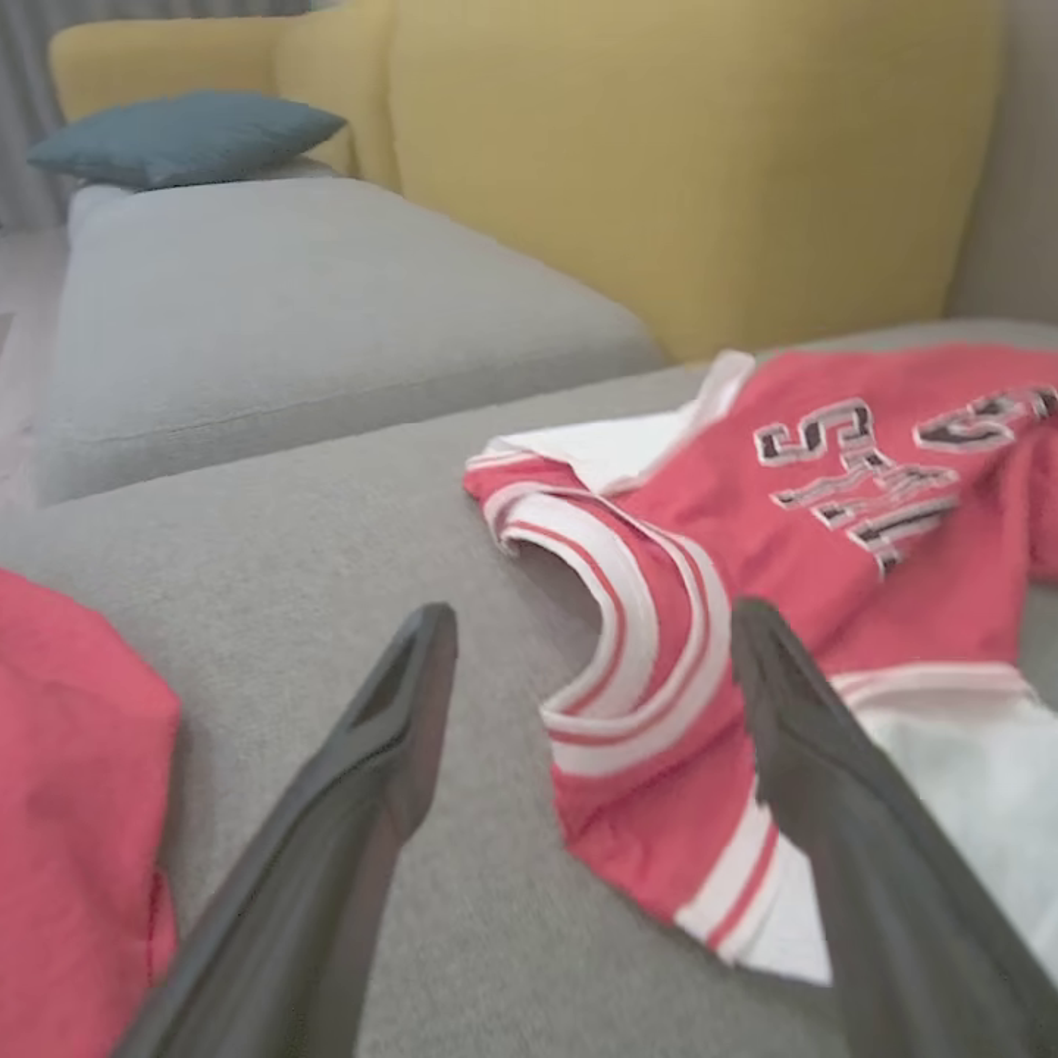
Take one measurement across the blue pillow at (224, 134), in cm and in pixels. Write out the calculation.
Real size ≈ 65.7 cm
Edge pixels: (28, 156), (345, 122)
Size in the image = sqrt((345 - 28)^2 + (156 - 122)^2) = 319 px
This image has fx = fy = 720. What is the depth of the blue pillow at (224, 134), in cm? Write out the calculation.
Distance = focal length * real size / size in the image = 720 * 65.7 / 319 = 148.3 cm
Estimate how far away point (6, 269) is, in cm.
227.7
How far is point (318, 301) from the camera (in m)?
0.668
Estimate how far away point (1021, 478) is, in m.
0.297
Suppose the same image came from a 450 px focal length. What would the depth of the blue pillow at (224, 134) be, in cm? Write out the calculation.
Distance = focal length * real size / size in the image = 450 * 65.7 / 319 = 92.7 cm
